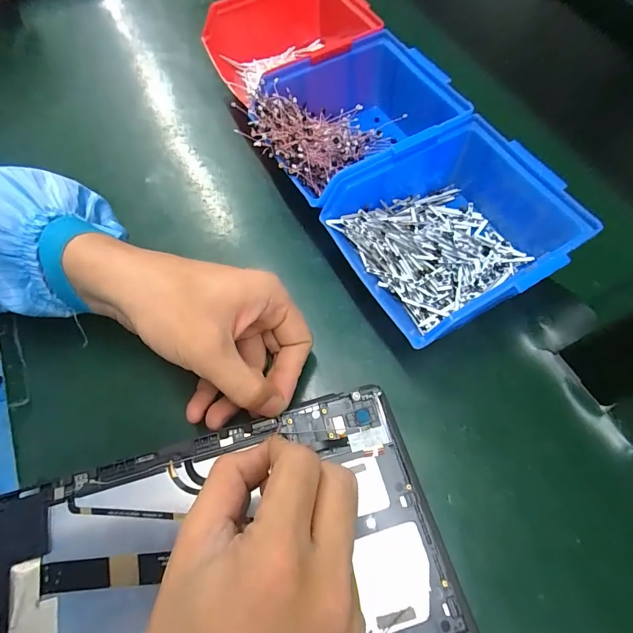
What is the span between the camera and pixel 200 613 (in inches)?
5.29

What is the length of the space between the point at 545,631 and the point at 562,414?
0.393 ft

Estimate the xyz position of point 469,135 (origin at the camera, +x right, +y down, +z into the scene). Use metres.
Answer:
(0.111, -0.131, 0.274)

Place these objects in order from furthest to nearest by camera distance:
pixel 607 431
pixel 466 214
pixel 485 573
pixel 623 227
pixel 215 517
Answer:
pixel 623 227
pixel 466 214
pixel 607 431
pixel 485 573
pixel 215 517

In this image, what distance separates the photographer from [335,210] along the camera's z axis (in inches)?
10.65

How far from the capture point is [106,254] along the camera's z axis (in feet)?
0.67

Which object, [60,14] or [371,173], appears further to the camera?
[60,14]

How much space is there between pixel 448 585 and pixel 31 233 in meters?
0.29

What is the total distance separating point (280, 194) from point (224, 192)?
5.1cm

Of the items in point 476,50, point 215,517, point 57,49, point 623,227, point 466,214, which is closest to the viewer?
point 215,517

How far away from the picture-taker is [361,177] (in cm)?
26.0

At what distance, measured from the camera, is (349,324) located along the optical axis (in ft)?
0.92

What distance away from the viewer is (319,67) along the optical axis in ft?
1.02

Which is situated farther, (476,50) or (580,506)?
(476,50)

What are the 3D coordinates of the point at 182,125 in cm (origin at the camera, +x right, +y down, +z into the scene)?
(-13.6, -19.3, 38.5)

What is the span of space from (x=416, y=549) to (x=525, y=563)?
72mm

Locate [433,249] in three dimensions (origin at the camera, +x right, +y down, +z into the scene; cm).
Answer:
(8.8, -5.1, 28.5)

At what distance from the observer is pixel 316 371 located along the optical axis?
0.27 metres

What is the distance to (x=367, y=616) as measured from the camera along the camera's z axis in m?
0.19

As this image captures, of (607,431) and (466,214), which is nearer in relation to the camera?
(607,431)

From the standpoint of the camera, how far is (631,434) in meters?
0.24

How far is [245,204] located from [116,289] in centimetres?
16.4

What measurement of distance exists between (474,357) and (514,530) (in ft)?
0.35
